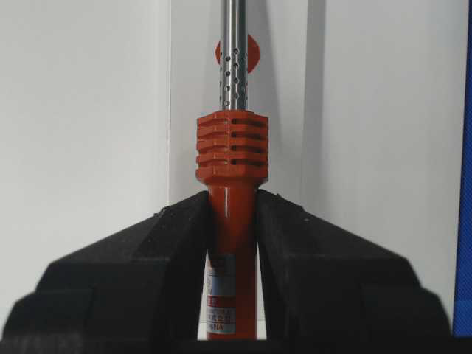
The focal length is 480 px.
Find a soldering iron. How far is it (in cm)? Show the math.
Pixel: (231, 221)
Edges: (196, 169), (267, 169)
Apparent size = 267 − 196 = 71 px
True size ≈ 2.3 cm
Distance from the camera = focal length × true size / apparent size = 480 × 2.3 / 71 = 15.5 cm
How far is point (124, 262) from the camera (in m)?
0.081
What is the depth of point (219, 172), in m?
0.148
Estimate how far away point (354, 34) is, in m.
0.210
